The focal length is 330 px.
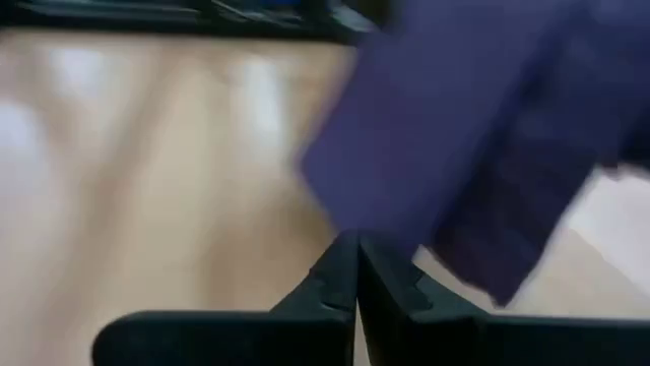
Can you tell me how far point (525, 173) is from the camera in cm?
10.8

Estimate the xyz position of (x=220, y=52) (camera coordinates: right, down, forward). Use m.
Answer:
(-0.127, -0.160, 0.399)

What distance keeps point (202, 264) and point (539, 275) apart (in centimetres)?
16.3

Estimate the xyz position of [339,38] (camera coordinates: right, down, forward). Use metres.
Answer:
(0.020, -0.205, 0.462)

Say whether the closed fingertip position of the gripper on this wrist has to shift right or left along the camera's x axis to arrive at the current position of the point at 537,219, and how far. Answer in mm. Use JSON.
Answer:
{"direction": "right", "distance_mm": 58}

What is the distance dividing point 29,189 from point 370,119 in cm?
18.9

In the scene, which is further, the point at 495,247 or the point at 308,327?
the point at 495,247

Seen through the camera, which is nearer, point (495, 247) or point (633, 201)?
point (495, 247)

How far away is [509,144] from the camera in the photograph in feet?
0.362

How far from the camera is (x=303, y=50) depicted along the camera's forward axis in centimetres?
43.4

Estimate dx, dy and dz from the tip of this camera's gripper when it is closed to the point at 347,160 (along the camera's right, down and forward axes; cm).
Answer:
(-0.1, -2.9, 3.6)

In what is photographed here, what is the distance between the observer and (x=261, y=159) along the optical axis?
0.225m

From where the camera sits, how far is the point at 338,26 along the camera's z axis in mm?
456

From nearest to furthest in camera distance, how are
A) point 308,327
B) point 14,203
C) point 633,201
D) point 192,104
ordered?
point 308,327 < point 14,203 < point 633,201 < point 192,104

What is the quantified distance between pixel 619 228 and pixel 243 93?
0.298m

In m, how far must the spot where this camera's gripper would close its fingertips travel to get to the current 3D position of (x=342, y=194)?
0.037

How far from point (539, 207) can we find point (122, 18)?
0.483 meters

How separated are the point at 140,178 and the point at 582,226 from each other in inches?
10.44

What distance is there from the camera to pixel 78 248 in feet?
0.499

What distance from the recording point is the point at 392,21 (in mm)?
141

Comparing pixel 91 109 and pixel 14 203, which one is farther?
pixel 91 109

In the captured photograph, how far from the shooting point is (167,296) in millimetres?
138

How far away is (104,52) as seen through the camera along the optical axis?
1.199 feet

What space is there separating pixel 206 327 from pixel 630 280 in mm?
212

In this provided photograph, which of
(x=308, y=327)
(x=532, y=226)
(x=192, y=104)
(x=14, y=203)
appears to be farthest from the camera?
(x=192, y=104)

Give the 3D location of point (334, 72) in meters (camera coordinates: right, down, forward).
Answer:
(0.010, -0.126, 0.374)

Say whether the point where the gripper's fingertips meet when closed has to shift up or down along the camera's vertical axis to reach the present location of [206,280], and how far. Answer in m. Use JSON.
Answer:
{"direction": "down", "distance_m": 0.024}
